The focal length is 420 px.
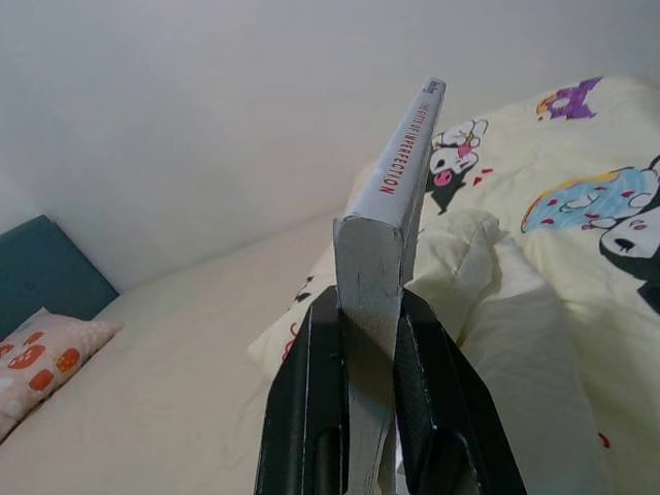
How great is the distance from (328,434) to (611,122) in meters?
0.740

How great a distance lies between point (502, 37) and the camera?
0.835 meters

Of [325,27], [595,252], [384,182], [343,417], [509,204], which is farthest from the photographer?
[325,27]

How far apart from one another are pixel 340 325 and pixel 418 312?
1.7 cm

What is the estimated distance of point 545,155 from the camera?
65.6cm

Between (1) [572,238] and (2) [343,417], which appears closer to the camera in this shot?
(2) [343,417]

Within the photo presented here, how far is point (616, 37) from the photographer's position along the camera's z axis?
0.830m

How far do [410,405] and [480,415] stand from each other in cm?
1.2

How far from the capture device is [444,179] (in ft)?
2.489

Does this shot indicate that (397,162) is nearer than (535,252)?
Yes

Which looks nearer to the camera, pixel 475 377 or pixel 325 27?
pixel 475 377

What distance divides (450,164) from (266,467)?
773mm

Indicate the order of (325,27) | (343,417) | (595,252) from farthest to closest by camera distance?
1. (325,27)
2. (595,252)
3. (343,417)

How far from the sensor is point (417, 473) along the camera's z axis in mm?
69

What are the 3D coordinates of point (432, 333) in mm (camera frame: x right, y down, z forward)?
(20, 18, 82)

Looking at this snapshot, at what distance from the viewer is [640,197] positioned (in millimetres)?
451

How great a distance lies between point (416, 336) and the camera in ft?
0.264

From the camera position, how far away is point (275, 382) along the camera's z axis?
74 mm

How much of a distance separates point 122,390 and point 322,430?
93.6 centimetres

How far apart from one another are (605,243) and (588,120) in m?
0.362

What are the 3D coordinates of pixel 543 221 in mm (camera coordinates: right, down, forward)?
(261, -25, 505)

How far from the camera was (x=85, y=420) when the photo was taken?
830 millimetres

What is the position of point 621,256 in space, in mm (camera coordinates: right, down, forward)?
(273, 14, 386)
